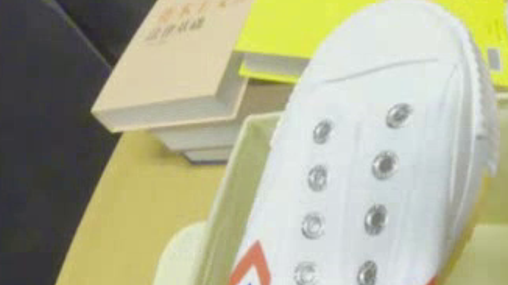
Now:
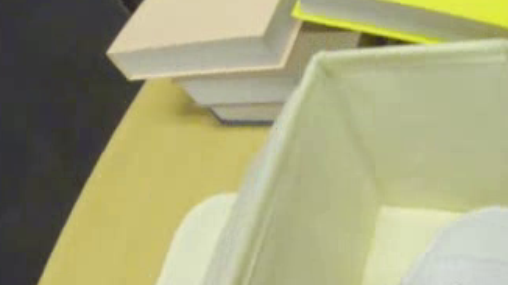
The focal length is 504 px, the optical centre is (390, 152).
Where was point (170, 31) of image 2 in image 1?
[140, 92]
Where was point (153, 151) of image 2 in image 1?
[136, 190]
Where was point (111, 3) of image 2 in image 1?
[90, 56]
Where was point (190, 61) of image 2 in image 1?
[159, 115]
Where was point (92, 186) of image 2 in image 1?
[87, 221]
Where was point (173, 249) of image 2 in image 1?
[160, 270]
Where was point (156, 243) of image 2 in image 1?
[145, 266]
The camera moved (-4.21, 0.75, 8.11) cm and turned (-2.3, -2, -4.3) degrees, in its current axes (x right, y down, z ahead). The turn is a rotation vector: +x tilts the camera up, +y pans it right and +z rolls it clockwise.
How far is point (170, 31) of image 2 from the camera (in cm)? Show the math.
In image 1: (140, 92)
Lens distortion: too large to triangulate
Depth ≈ 36.0 cm
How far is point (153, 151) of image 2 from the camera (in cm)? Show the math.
In image 1: (136, 190)
Lens distortion: too large to triangulate
Depth ≈ 46.5 cm
